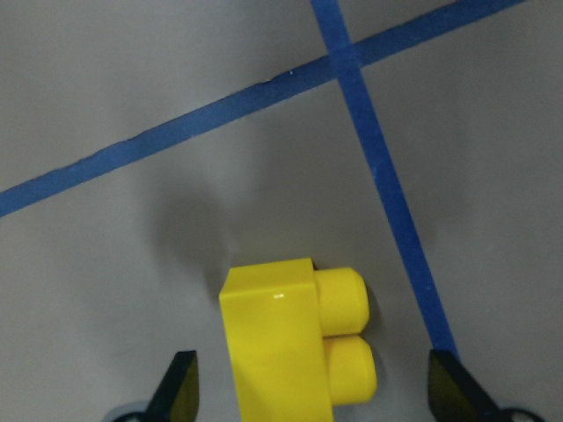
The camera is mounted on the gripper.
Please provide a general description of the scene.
A yellow block with two rounded studs on one side rests on a grey surface. Blue lines cross the surface, and the dark tips of a gripper are visible at the lower edge on either side of the block.

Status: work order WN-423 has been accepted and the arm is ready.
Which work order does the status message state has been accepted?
Work order WN-423.

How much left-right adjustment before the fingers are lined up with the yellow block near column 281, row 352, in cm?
1.3 centimetres left

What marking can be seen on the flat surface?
The surface is marked with straight blue lines that cross each other.

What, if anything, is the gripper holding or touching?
The gripper does not appear to be holding or touching anything, as there are visible gaps beside both fingers.

